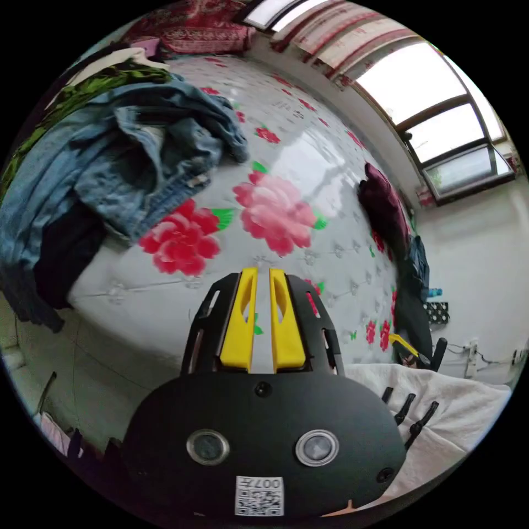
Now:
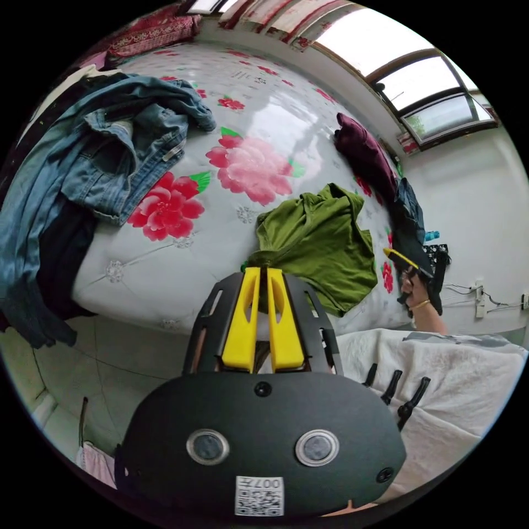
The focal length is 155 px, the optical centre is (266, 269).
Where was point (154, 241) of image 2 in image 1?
[162, 273]
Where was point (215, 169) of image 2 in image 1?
[239, 208]
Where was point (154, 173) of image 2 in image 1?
[176, 197]
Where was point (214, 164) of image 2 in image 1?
[239, 201]
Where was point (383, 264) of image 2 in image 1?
[383, 323]
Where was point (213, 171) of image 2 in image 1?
[237, 209]
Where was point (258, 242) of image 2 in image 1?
hidden
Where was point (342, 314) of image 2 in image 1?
hidden
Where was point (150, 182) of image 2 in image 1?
[169, 206]
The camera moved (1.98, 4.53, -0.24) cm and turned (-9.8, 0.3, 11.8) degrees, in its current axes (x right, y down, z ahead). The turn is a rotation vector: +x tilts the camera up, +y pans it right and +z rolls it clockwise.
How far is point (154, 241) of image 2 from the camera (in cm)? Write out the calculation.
Match in image 1: (162, 273)
Lens distortion: too large to triangulate
Estimated depth ≈ 19.6 cm
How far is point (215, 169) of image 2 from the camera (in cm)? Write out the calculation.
Match in image 1: (239, 208)
Lens distortion: too large to triangulate
Estimated depth ≈ 25.1 cm
